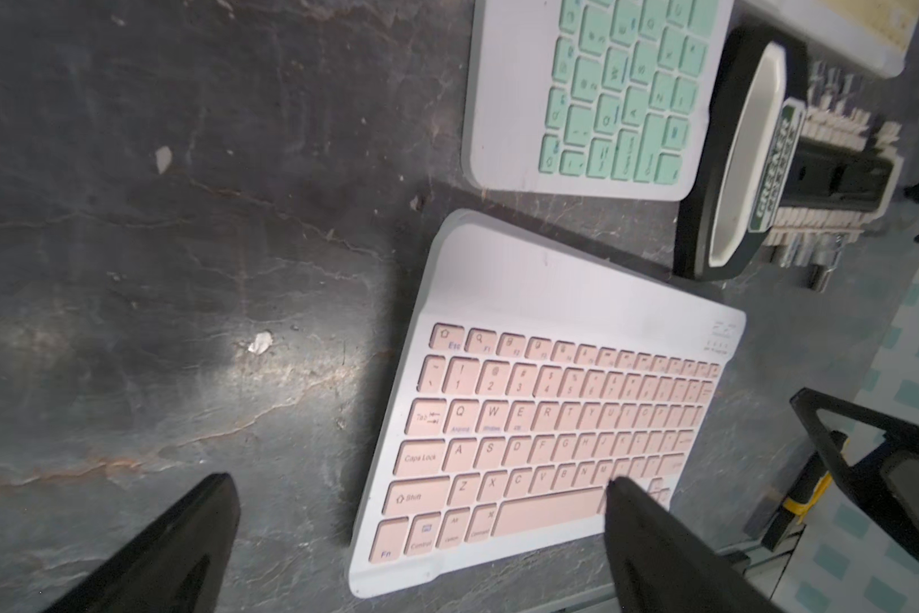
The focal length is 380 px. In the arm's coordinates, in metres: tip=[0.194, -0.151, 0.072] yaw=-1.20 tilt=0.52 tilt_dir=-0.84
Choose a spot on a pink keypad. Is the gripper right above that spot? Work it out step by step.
Pink keypad: pixel (545, 425)
Going straight down, the gripper lands at: (342, 381)
Error right in the picture ≈ 0.102 m
Error up in the picture ≈ -0.047 m
Picture right, in the arm's axes = (cos(yaw), sin(yaw)) = (cos(-1.20), sin(-1.20)) = (0.362, -0.932)
Picture up, in the arm's axes = (-sin(yaw), cos(yaw)) = (0.932, 0.362)
Move = error right × picture right + error up × picture up = 0.102 × (0.362, -0.932) + (-0.047) × (0.932, 0.362) = (-0.007, -0.112) m
New position = tip + move = (0.194, -0.151) + (-0.007, -0.112) = (0.187, -0.263) m
Distance to move = √((-0.007)² + (-0.112)²) = 0.112 m
Lined up (within 0.02 m)? 0.112 ≥ 0.02, so no
